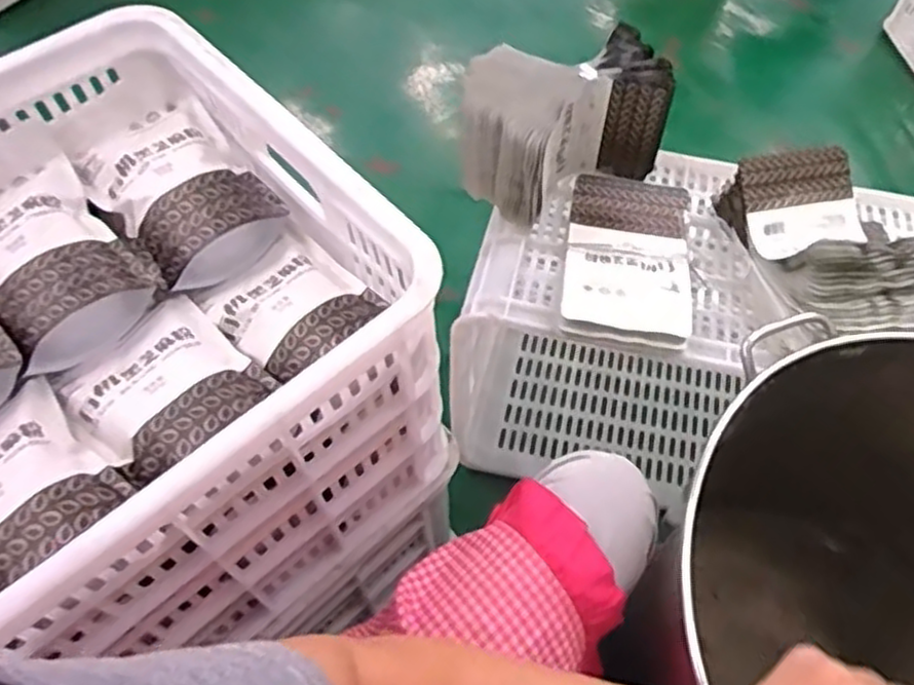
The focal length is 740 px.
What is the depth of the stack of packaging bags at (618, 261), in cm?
82.4
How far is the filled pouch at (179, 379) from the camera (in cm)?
53.9
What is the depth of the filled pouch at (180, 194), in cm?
63.2
